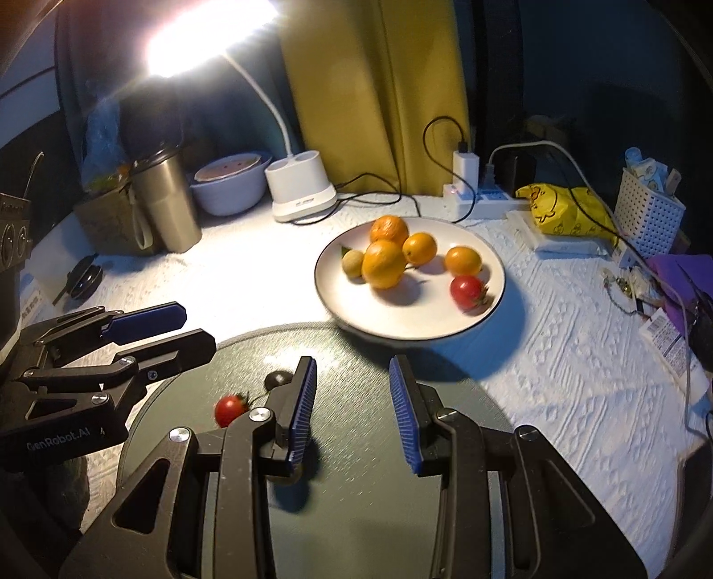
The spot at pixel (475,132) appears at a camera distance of 36.9 centimetres.
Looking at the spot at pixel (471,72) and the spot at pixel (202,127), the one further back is the spot at pixel (202,127).
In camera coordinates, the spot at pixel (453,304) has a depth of 23.4 centimetres.
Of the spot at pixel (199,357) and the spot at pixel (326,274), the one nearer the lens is the spot at pixel (199,357).
